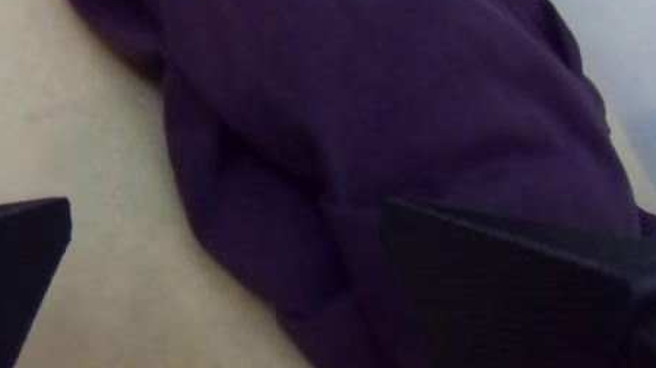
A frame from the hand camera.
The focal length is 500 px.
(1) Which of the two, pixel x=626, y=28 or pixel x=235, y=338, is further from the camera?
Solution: pixel x=626, y=28
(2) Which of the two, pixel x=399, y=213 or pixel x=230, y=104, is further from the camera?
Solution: pixel x=230, y=104
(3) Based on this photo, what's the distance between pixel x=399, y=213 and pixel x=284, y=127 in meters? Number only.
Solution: 0.054
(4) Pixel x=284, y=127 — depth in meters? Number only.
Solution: 0.143
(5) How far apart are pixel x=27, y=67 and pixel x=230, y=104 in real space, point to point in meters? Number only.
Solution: 0.070
